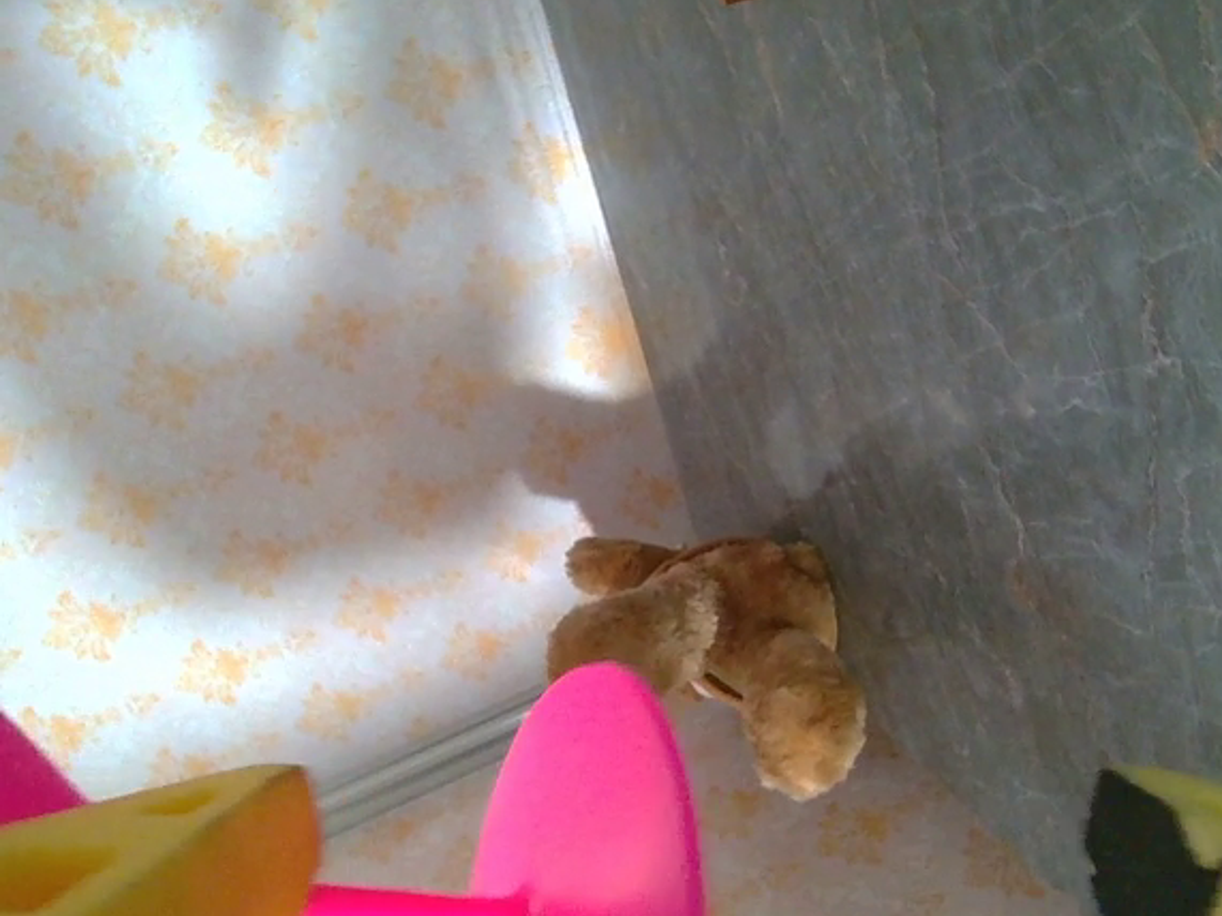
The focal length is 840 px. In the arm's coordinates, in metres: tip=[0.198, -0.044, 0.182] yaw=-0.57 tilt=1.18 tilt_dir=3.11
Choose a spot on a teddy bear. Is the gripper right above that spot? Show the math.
Teddy bear: pixel (724, 619)
Where the gripper would land: right of the picture
Offset right in the picture ≈ -0.169 m
Offset up in the picture ≈ -0.328 m
Picture right, in the arm's axes = (cos(yaw), sin(yaw)) = (cos(-0.57), sin(-0.57)) = (0.842, -0.540)
Picture up, in the arm's axes = (-sin(yaw), cos(yaw)) = (0.540, 0.842)
Move = offset right · picture right + offset up · picture up = -0.169 · (0.842, -0.540) + (-0.328) · (0.540, 0.842) = (-0.319, -0.185) m
Target = tip + move = (0.198, -0.044) + (-0.319, -0.185) = (-0.121, -0.229) m
Length of the move = √((-0.319)² + (-0.185)²) = 0.369 m
Lined up (within 0.02 m)? 0.369 ≥ 0.02, so no
